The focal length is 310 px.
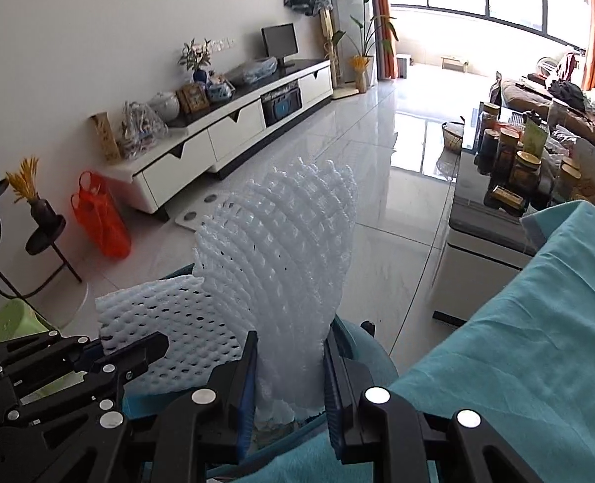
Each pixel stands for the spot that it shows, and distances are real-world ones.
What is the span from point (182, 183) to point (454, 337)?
1.562m

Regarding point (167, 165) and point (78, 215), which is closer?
point (78, 215)

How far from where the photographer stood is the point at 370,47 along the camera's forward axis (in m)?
2.733

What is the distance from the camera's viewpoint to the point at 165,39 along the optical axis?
4.695ft

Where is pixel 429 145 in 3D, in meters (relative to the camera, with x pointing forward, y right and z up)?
(1.879, 0.900, 0.671)

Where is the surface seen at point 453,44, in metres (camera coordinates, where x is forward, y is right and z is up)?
(3.432, 2.361, 3.027)

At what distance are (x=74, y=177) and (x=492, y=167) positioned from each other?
73.38 inches

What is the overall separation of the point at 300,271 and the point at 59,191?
1.648 meters

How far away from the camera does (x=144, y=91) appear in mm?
1455

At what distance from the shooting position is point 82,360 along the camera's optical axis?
0.137 metres

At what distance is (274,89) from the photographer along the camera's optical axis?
1.928 m

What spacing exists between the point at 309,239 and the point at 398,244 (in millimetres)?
1179

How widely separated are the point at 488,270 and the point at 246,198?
2.476ft

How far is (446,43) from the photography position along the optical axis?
3.490 m

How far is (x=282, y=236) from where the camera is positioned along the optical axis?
0.117m

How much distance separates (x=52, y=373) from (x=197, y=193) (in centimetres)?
164.8

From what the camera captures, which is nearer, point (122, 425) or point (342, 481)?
point (122, 425)

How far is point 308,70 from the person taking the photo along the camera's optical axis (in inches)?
87.17

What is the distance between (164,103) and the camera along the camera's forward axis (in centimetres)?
145.9

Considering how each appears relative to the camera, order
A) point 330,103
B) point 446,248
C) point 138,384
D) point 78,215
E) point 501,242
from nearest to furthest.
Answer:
point 138,384 < point 501,242 < point 446,248 < point 78,215 < point 330,103

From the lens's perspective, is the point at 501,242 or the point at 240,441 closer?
the point at 240,441

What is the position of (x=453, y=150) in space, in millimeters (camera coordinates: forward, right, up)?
(1755, 1027, 612)

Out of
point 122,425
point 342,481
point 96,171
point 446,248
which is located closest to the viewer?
point 122,425
